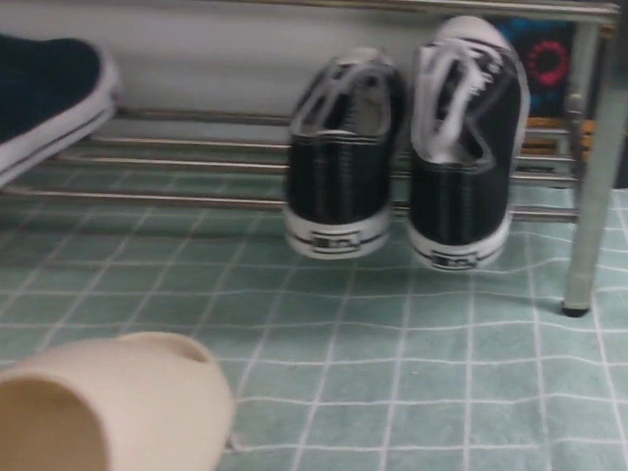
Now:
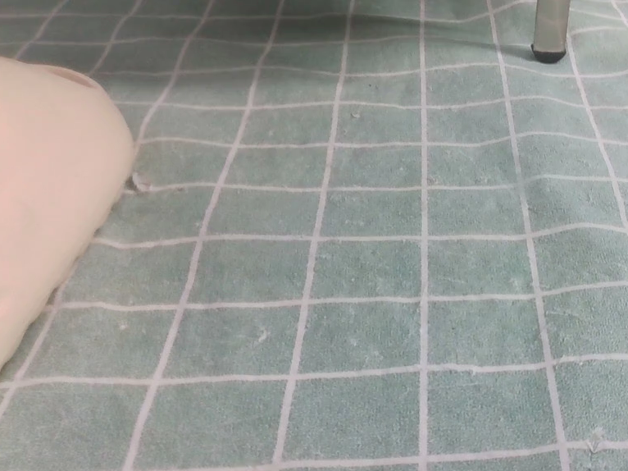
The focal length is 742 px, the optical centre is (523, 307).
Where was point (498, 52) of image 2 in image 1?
[533, 308]
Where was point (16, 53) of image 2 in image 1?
[139, 306]
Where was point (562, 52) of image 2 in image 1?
[587, 308]
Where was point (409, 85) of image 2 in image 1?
[458, 340]
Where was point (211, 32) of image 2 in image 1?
[297, 285]
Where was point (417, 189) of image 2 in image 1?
[460, 448]
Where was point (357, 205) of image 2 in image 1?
[411, 465]
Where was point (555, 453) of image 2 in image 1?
out of view
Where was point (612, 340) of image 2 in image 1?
out of view
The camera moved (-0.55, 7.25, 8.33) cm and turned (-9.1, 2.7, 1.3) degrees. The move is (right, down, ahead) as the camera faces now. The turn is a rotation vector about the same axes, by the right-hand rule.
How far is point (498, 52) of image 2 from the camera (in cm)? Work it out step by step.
Match in image 1: (533, 308)
Lens distortion: small
Corrected for the turn = (533, 308) rotated by (9.1, -2.7, -1.3) degrees = (497, 189)
Disparity in y = 189 - 52 = 137 px
Pixels from centre = 189 - 307 = -118 px
Depth = (focal length × move down - pixels from centre × move ahead) / disparity = (742 × 7.25 - (-118) × 8.33) / 137 = (5379.5 - (-982.94)) / 137 = 6362.44 / 137 = 46.4 cm
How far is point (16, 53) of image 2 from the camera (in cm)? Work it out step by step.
Match in image 1: (139, 306)
Lens distortion: small
Corrected for the turn = (139, 306) rotated by (9.1, -2.7, -1.3) degrees = (87, 195)
Disparity in y = 195 - 53 = 142 px
Pixels from centre = 195 - 307 = -112 px
Depth = (focal length × move down - pixels from centre × move ahead) / disparity = (742 × 7.25 - (-112) × 8.33) / 142 = (5379.5 - (-932.96)) / 142 = 6312.46 / 142 = 44.5 cm
